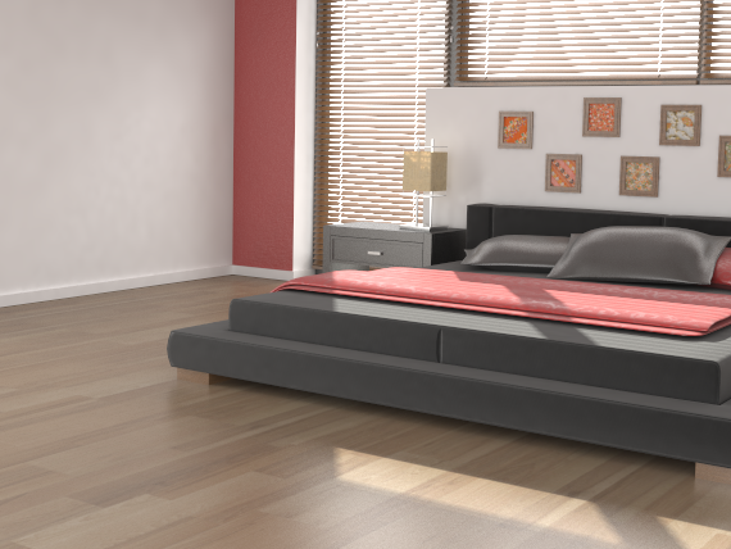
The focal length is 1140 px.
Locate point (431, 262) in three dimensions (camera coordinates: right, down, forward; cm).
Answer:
(34, -7, 596)

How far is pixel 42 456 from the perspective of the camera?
328 centimetres

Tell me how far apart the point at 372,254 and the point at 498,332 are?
253 cm

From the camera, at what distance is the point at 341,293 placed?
4373 millimetres

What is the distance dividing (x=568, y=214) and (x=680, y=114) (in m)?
0.73

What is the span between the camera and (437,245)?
6.00 metres

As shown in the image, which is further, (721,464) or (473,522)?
(721,464)

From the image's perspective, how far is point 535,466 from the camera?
3.30m

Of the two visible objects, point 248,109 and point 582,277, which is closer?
point 582,277

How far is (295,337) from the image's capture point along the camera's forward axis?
4.14m

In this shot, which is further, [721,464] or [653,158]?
[653,158]

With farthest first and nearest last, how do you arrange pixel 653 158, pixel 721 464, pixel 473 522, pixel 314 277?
pixel 653 158 > pixel 314 277 > pixel 721 464 > pixel 473 522

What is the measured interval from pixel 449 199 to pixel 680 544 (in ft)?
12.5

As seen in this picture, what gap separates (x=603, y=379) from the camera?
3488 mm

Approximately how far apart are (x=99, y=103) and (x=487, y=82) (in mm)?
2201

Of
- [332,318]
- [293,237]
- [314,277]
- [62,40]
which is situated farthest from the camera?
[293,237]

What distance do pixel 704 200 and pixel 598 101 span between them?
29.1 inches

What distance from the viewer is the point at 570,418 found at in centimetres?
339

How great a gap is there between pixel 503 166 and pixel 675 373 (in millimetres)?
2936

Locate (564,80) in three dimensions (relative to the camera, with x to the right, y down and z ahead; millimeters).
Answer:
(1094, -1068, 6241)

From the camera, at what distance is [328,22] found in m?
7.06

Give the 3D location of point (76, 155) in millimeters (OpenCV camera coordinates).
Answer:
(-1601, -657, 6244)

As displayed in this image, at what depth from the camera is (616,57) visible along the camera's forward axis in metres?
6.04
